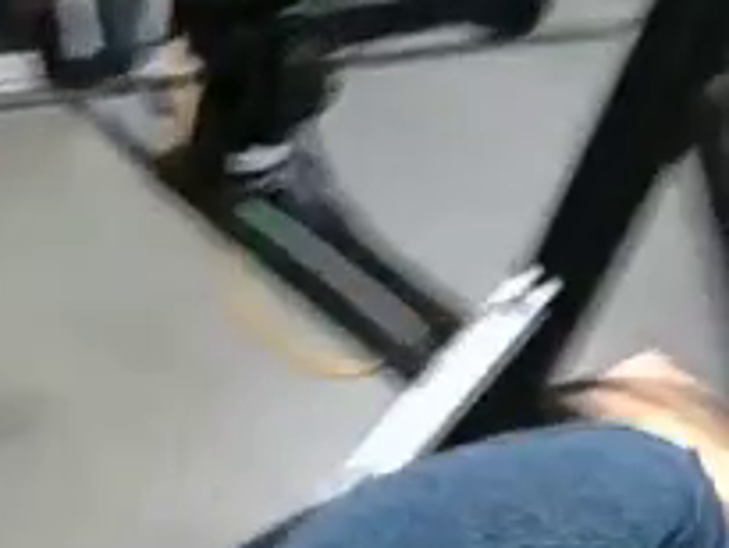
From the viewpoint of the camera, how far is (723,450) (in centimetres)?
66.1

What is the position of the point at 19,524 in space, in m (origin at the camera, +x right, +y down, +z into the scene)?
(-0.446, 0.326, 1.484)

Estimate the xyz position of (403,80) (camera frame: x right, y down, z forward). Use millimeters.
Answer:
(106, -507, 3118)

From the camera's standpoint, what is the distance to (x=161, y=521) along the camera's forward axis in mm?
1563

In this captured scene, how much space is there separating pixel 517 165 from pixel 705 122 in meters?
2.389

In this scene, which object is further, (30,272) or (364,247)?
(30,272)

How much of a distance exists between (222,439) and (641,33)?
1327mm

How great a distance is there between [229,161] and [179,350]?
1.229 meters

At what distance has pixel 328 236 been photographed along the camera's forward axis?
702mm

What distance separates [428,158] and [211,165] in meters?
2.087

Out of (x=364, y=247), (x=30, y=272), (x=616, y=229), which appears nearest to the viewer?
(x=616, y=229)

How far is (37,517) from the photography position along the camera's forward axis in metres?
1.498

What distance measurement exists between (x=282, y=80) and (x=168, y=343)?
1289mm

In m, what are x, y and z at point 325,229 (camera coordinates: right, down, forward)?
(-0.023, -0.026, 0.704)

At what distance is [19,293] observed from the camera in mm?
1889

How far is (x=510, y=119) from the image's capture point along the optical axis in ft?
10.162

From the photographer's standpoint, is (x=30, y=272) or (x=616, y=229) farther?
(x=30, y=272)

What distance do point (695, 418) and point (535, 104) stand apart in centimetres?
263.4

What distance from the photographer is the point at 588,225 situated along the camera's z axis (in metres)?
0.540

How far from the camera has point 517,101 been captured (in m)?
3.229

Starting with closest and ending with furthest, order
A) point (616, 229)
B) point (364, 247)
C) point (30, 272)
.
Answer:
point (616, 229)
point (364, 247)
point (30, 272)

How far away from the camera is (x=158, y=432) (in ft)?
5.599
